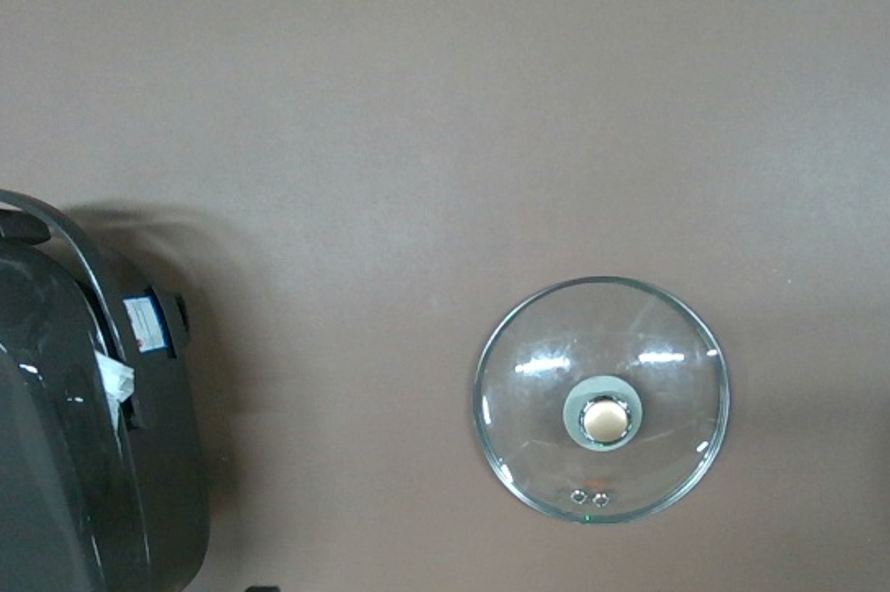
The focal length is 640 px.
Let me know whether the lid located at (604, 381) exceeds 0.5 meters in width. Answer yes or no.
no

